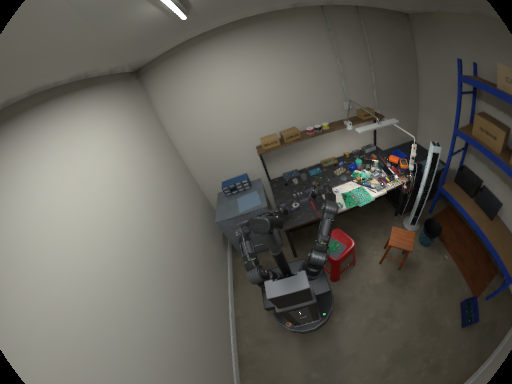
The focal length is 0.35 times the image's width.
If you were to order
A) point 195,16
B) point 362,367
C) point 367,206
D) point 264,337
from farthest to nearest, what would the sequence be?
point 367,206, point 264,337, point 362,367, point 195,16

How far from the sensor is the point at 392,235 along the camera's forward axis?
136.2 centimetres

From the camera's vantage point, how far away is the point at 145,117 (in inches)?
53.09

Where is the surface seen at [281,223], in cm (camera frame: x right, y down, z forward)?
(10.1, 12.4, 70.3)

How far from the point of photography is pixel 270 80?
4.986 ft

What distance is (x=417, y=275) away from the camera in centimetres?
124.5

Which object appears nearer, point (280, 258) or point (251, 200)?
point (280, 258)

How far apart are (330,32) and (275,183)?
5.983 feet

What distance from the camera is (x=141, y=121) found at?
127.7cm

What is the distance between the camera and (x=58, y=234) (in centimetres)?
41.8

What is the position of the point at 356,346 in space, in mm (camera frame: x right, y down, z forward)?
(925, 1422, 1047)

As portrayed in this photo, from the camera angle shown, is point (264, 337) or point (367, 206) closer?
point (264, 337)

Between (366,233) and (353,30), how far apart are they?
2366 millimetres

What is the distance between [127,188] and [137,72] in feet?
4.114

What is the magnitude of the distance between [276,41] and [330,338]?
2.839 m

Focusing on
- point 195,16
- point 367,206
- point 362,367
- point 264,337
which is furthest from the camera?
point 367,206

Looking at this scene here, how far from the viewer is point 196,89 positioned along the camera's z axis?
149.1cm

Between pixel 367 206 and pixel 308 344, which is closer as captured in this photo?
pixel 308 344

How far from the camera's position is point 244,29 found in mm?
1180

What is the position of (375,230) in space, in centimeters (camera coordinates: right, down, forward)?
(149.3, 48.1, 188.8)

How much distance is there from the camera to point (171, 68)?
1316mm

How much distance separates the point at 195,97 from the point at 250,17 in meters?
0.962

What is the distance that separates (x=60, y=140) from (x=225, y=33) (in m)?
1.541
